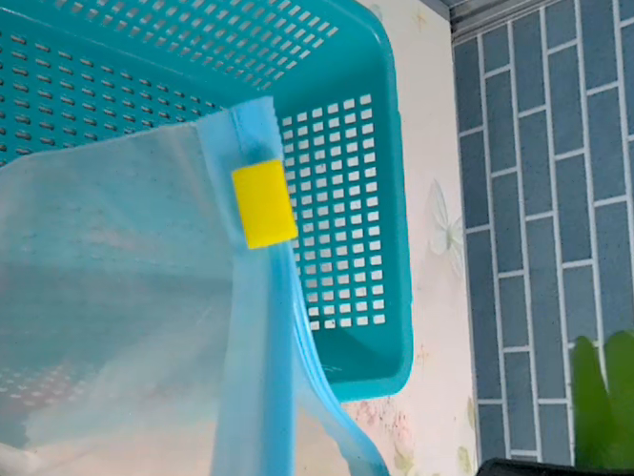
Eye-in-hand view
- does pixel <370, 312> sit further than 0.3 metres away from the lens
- Yes.
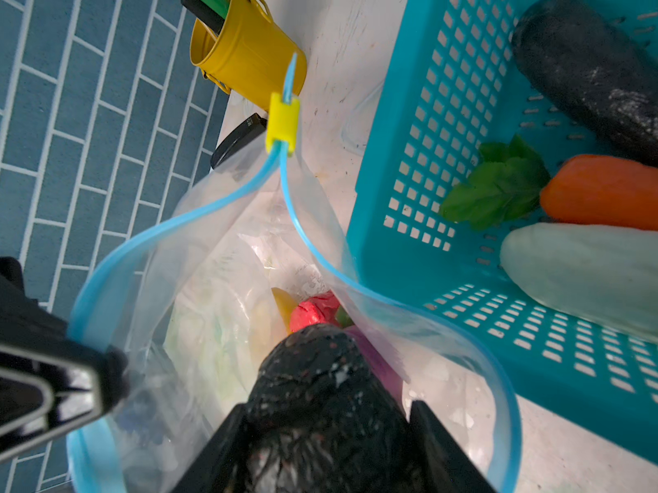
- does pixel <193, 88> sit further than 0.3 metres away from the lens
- Yes.
